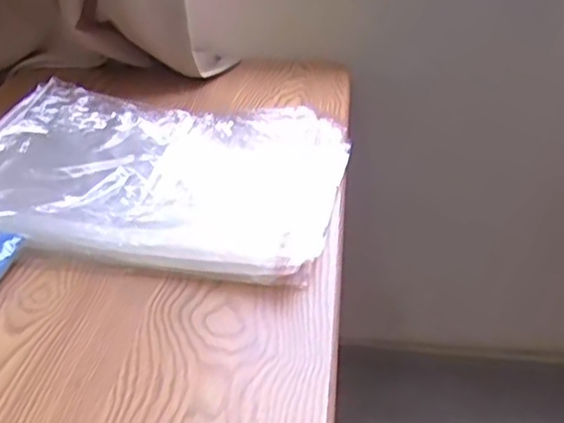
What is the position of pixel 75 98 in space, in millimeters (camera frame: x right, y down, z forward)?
(-277, -152, 859)

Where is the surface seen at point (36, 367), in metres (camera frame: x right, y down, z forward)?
(-0.199, 0.126, 0.516)

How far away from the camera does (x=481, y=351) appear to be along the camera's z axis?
1.51 metres

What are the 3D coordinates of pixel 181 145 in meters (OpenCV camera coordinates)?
(-0.125, -0.082, 0.804)

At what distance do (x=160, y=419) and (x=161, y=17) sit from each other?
0.70m

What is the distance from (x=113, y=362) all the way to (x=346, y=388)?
114.6 centimetres

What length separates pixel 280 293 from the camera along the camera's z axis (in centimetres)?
60.4

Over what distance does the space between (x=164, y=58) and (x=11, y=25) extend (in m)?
0.30

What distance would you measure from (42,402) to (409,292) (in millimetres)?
1084

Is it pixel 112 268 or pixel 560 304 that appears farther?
pixel 560 304

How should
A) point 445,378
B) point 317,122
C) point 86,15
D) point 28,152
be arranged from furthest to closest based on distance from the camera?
point 445,378
point 86,15
point 317,122
point 28,152

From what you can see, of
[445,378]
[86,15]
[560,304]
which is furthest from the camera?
[445,378]

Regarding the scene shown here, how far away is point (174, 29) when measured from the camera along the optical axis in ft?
3.31

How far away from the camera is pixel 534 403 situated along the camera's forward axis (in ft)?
4.87

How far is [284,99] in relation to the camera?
3.389 feet

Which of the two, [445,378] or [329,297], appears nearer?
[329,297]

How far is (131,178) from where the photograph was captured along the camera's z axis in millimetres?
730

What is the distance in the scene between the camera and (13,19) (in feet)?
3.66

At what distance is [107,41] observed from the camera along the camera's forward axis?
3.571 ft

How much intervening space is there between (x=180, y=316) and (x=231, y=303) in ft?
0.16

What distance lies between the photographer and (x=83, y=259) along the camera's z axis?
25.08 inches

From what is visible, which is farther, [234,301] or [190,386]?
[234,301]

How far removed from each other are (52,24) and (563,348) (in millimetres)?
1261
